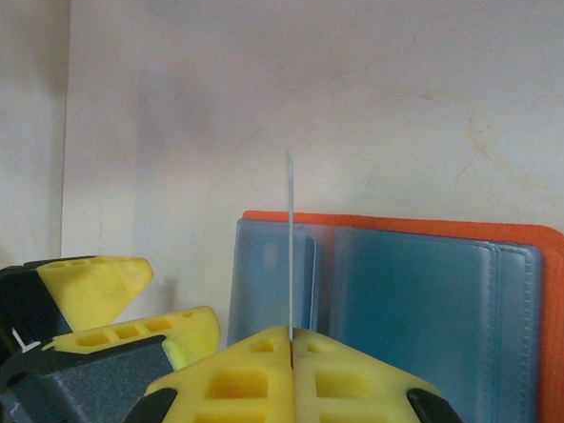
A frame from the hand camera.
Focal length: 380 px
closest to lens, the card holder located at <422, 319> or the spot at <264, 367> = the spot at <264, 367>
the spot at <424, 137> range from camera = 125 millimeters
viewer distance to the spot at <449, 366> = 107 millimeters
